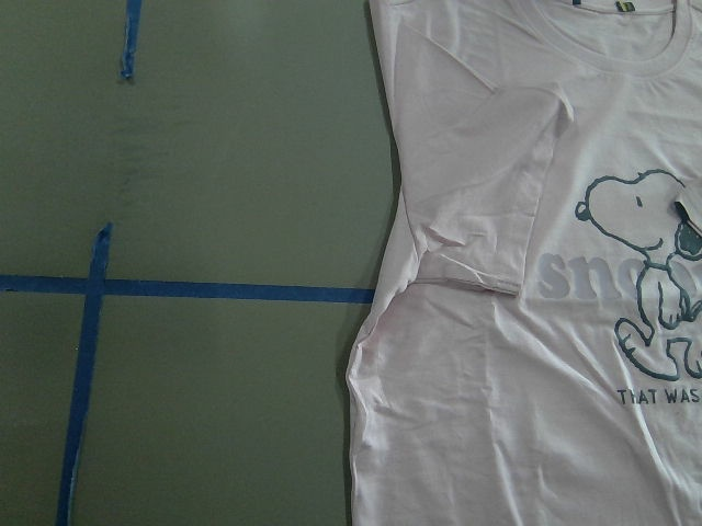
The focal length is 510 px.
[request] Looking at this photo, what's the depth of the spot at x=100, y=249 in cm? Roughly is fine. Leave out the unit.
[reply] 32
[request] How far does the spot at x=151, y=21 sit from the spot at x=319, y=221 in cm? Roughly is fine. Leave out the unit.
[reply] 19
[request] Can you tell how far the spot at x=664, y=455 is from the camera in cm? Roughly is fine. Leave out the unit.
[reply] 36
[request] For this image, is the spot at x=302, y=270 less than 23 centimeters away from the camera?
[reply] No.
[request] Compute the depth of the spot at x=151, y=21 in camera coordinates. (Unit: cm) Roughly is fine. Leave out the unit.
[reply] 37
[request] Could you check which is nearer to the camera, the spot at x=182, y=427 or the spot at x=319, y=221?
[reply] spot at x=182, y=427
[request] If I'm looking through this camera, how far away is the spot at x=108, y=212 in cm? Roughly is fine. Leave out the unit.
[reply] 33
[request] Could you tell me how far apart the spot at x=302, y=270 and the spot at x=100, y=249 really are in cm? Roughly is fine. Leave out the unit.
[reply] 13
